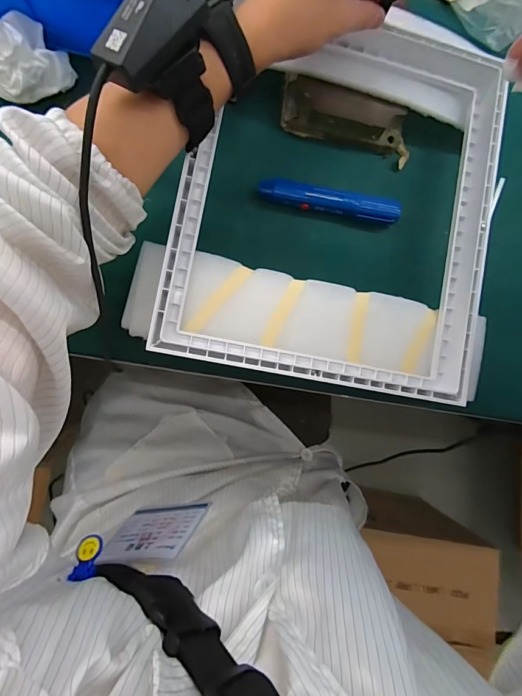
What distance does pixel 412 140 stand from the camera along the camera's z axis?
377mm

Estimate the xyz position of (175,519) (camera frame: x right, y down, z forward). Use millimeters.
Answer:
(-79, 157, 340)

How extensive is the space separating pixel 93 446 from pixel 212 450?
15.8cm

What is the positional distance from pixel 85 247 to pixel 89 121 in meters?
0.07

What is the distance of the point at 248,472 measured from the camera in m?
0.45

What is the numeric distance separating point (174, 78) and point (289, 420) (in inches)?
17.43

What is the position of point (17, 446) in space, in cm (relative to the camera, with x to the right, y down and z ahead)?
(-12.1, 4.9, 18.2)

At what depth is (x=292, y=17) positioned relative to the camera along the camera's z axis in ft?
0.80

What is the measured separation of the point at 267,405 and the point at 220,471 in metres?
0.14

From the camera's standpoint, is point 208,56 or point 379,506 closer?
point 208,56

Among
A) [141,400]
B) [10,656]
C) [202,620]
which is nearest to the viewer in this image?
[10,656]

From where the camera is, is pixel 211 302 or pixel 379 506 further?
pixel 379 506

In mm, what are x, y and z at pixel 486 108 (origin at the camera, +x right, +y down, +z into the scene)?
(217, -231, 339)

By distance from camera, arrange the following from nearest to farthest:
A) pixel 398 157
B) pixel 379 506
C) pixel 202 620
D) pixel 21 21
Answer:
pixel 202 620 → pixel 21 21 → pixel 398 157 → pixel 379 506

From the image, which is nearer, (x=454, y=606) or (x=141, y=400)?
(x=141, y=400)

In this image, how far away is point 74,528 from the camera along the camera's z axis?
443 mm

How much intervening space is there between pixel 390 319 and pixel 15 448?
299mm

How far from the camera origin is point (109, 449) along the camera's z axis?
1.590ft

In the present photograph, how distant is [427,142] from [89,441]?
545 mm

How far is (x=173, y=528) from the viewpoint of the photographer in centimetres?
32.7

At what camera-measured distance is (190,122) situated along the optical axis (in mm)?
249

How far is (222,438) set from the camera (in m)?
0.51

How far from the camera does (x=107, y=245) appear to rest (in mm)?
250
